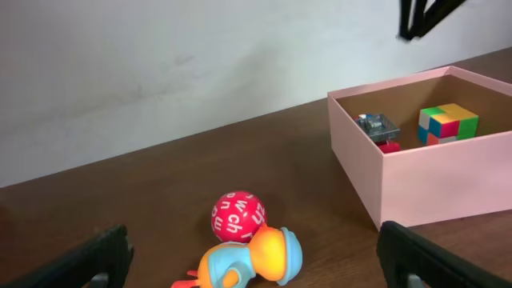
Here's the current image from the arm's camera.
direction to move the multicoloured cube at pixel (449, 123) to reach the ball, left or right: left
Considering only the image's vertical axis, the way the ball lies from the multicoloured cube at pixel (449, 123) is down.
